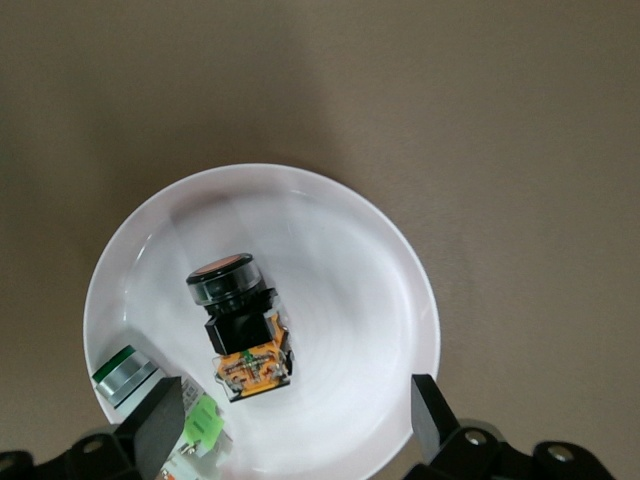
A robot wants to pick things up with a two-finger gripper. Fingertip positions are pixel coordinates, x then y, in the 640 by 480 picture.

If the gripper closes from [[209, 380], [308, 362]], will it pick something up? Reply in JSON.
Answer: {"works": true}

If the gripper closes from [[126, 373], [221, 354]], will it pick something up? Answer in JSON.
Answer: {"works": false, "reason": "finger_hits_object"}

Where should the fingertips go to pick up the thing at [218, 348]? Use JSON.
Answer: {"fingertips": [[202, 333], [299, 309]]}

